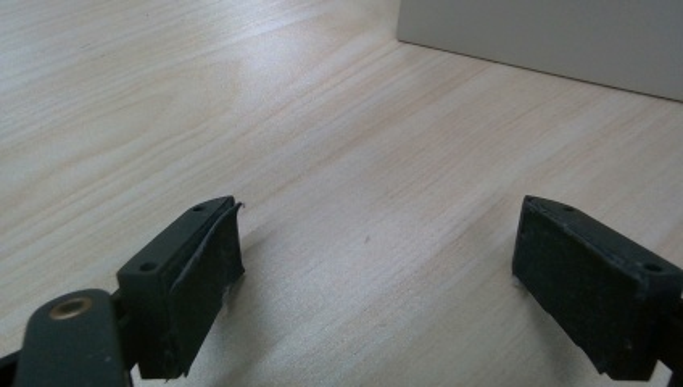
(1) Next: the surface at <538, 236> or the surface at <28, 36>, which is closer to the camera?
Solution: The surface at <538, 236>.
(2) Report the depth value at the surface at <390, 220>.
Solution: 111mm.
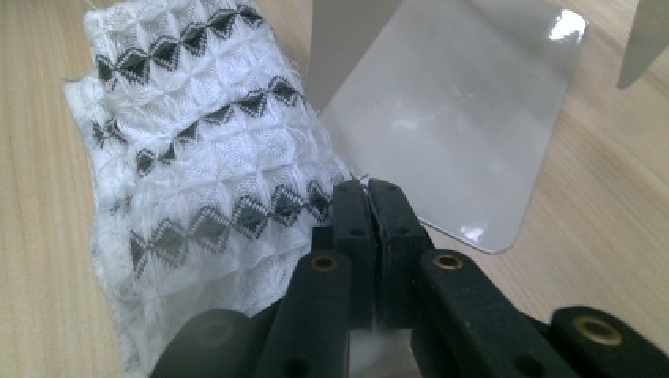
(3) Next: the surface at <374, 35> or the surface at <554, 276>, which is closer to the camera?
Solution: The surface at <554, 276>.
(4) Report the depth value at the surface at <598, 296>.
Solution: 108mm.
